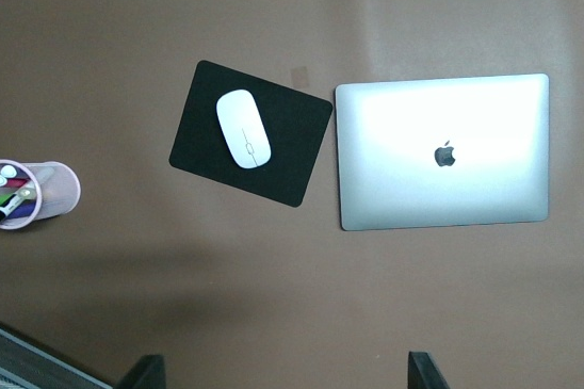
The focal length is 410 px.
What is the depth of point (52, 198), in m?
0.565
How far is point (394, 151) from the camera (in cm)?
59.3
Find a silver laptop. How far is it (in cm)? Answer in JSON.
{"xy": [447, 152], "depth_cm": 59.1}
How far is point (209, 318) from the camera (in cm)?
63.5
